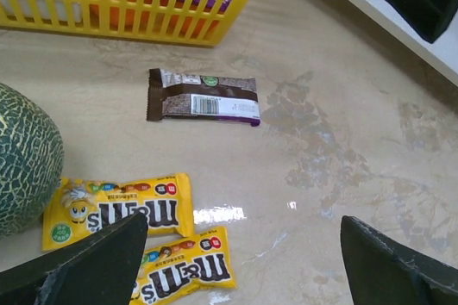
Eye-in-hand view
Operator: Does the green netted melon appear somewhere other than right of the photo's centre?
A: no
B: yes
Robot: B: yes
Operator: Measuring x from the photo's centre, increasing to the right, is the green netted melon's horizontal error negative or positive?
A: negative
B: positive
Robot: A: negative
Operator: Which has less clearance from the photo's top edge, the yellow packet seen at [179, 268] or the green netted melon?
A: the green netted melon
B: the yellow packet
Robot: A: the green netted melon
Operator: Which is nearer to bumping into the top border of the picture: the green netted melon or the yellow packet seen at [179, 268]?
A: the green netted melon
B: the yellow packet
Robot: A: the green netted melon
